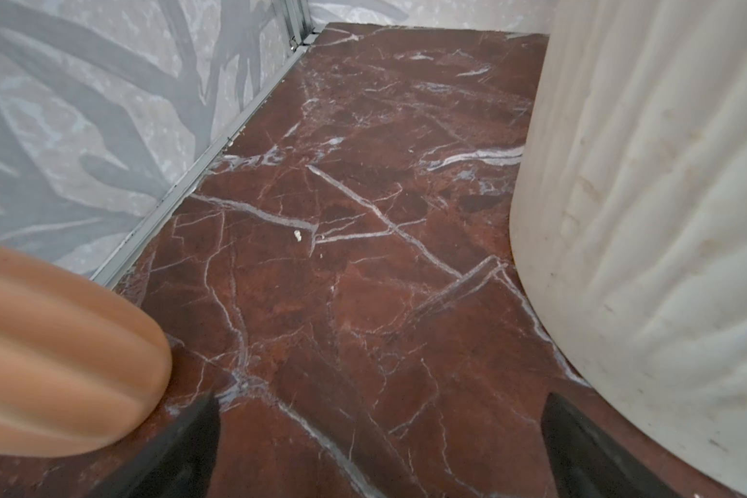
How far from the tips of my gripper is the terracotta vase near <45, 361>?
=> 10.9 centimetres
